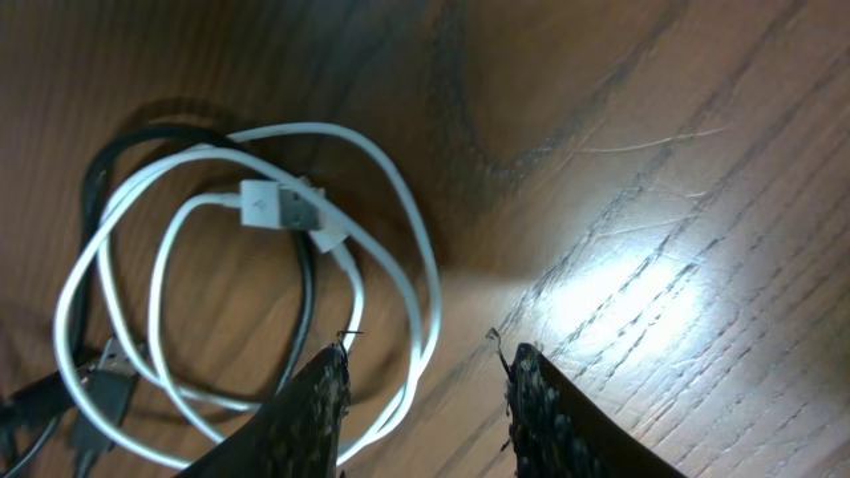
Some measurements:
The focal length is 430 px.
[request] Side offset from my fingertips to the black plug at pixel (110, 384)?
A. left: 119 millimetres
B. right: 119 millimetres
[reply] A.
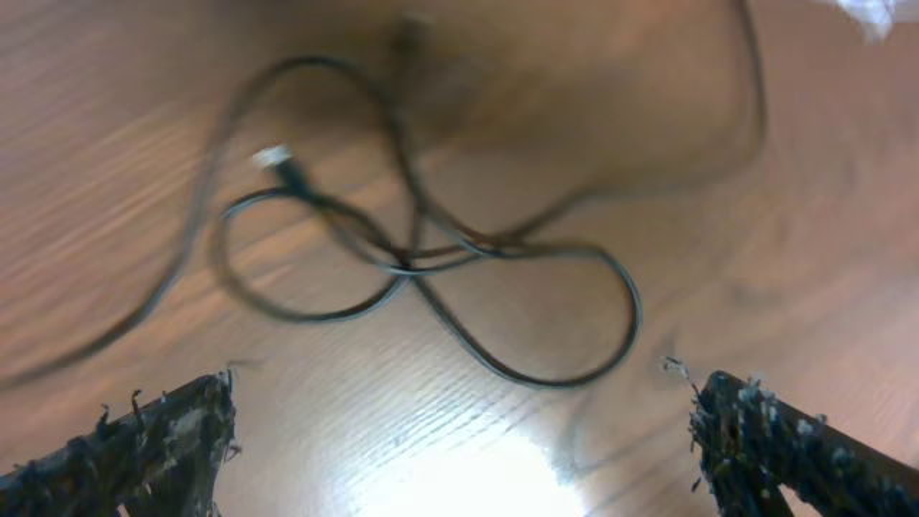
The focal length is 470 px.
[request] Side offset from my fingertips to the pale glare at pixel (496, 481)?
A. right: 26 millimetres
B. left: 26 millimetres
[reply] A.
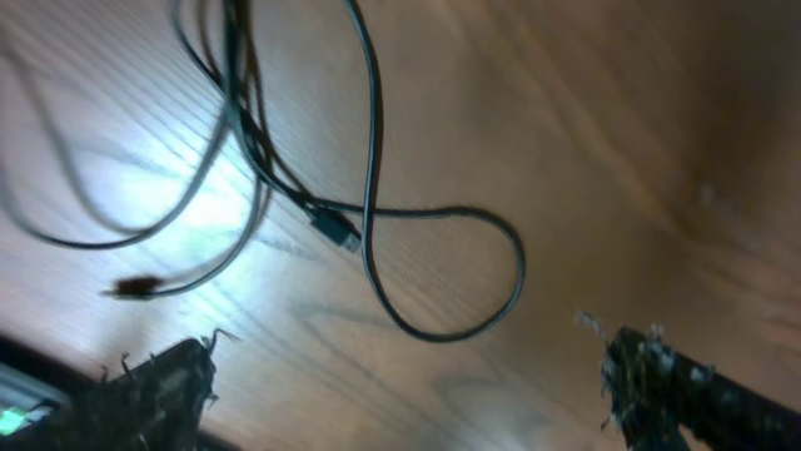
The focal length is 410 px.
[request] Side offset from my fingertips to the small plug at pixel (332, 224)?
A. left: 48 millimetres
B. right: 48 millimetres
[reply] A.
